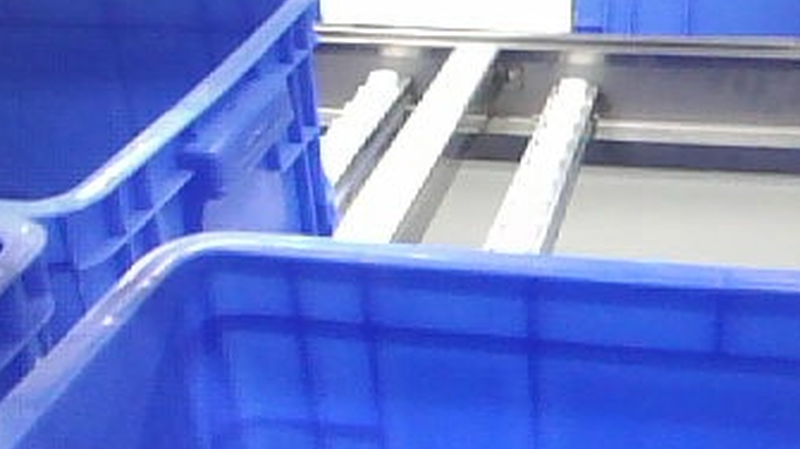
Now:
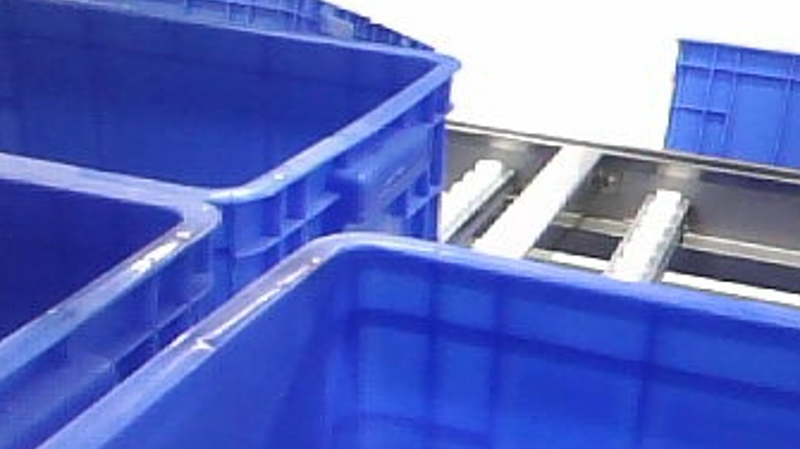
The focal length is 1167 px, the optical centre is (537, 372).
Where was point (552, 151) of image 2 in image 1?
[446, 53]
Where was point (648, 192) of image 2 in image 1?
[552, 83]
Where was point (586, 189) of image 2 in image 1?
[487, 89]
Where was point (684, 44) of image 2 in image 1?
out of view
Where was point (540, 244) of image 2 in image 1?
[447, 155]
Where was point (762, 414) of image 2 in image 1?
[659, 376]
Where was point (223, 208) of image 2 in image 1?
[51, 223]
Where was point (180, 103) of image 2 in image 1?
[26, 68]
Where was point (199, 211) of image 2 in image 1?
[19, 234]
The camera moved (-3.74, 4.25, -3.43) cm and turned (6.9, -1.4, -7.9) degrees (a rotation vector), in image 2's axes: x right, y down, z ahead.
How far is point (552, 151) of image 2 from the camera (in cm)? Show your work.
Same point in image 1: (446, 53)
Lens distortion: small
Corrected for the turn = (446, 53) rotated by (-6.9, 1.4, 7.9) degrees = (511, 193)
Parallax in y = 193 - 151 = 42 px
Pixels from centre = 193 - 372 = -179 px
Depth = (focal length × move down - pixels from centre × move ahead) / parallax = (1167 × 4.25 - (-179) × (-3.43)) / 42 = (4959.75 - 613.97) / 42 = 4345.78 / 42 = 103.5 cm
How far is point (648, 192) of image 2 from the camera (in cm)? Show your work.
Same point in image 1: (552, 83)
Lens distortion: small
Corrected for the turn = (552, 83) rotated by (-6.9, 1.4, 7.9) degrees = (609, 234)
Parallax in y = 234 - 192 = 42 px
Pixels from centre = 234 - 372 = -138 px
Depth = (focal length × move down - pixels from centre × move ahead) / parallax = (1167 × 4.25 - (-138) × (-3.43)) / 42 = (4959.75 - 473.34) / 42 = 4486.41 / 42 = 106.8 cm
